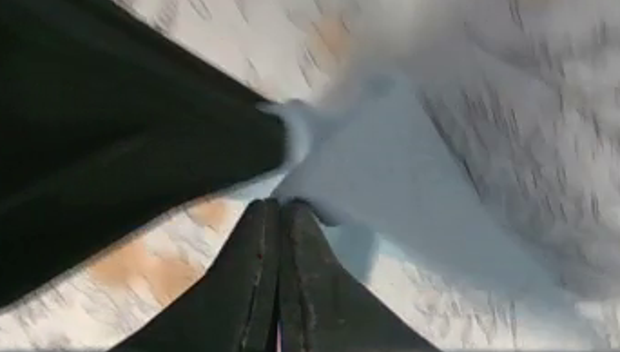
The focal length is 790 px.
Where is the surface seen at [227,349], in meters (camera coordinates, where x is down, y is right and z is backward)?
(0.017, -0.008, -0.080)

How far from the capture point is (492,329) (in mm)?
235

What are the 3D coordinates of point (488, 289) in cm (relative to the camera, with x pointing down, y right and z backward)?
(3.2, 5.1, -22.8)

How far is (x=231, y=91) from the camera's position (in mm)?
163

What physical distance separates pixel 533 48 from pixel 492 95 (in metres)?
0.017

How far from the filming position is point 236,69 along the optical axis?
0.250 metres

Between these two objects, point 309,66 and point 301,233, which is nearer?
point 301,233

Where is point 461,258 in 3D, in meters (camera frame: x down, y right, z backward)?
(0.023, 0.043, -0.229)

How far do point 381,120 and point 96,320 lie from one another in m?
0.166

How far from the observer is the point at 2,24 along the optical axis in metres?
0.118

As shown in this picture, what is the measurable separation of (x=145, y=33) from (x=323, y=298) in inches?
3.05

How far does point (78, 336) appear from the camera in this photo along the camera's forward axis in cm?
33.0

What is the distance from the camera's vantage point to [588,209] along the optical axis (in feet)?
0.690

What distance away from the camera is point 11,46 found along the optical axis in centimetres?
12.6

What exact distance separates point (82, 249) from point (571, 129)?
0.126m

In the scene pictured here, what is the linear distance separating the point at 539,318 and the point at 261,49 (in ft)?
0.373

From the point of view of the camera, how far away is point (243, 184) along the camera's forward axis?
176 millimetres

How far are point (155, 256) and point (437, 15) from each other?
144mm

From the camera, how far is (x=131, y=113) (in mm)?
149
